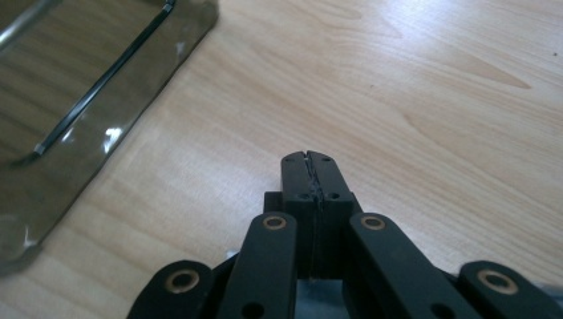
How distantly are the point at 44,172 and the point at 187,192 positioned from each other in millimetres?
47

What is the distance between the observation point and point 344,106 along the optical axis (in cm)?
14.0

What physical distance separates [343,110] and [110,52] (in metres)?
0.10

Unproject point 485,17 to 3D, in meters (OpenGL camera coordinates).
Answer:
(0.121, 0.084, -0.170)

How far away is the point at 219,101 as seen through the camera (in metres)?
0.14

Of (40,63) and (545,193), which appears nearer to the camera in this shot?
(40,63)

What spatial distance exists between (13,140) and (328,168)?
0.292 feet

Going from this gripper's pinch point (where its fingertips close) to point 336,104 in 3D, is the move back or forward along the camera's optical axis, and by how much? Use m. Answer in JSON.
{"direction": "forward", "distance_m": 0.028}

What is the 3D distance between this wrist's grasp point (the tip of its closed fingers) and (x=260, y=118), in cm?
3.8

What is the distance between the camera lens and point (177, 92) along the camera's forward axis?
136 mm

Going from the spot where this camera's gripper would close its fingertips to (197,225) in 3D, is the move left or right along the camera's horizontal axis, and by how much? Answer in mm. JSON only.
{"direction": "left", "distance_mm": 42}

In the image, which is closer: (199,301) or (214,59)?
(199,301)

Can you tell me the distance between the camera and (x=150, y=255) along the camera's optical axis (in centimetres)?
10.8

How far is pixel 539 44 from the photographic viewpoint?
165mm

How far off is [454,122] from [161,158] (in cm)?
13.9

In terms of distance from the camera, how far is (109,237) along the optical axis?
11.0cm

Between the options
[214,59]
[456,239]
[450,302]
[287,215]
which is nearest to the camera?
[450,302]

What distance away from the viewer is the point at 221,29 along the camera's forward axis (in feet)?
0.50

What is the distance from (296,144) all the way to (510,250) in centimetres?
10.0

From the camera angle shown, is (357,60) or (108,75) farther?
(357,60)

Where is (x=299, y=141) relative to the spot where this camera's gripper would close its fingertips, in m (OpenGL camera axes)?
(-0.001, 0.015, -0.019)

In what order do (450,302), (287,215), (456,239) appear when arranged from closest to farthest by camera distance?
(450,302)
(287,215)
(456,239)

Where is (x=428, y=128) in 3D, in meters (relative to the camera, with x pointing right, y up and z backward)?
(0.071, 0.015, -0.138)

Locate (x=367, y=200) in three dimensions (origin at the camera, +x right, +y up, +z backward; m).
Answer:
(0.037, -0.017, -0.123)

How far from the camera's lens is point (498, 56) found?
160 millimetres

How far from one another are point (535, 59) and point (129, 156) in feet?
0.71

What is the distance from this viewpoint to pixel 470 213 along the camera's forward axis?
0.406ft
